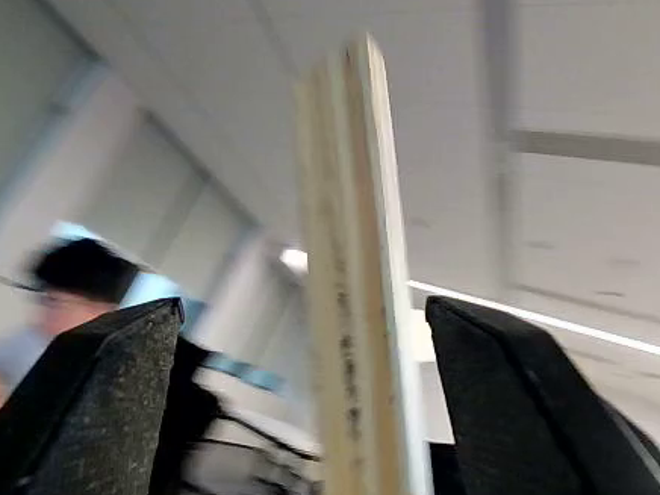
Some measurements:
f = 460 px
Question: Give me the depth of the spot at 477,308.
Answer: 8.9 centimetres

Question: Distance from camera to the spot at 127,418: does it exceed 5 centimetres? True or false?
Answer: True

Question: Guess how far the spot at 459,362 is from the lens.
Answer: 8.5 centimetres

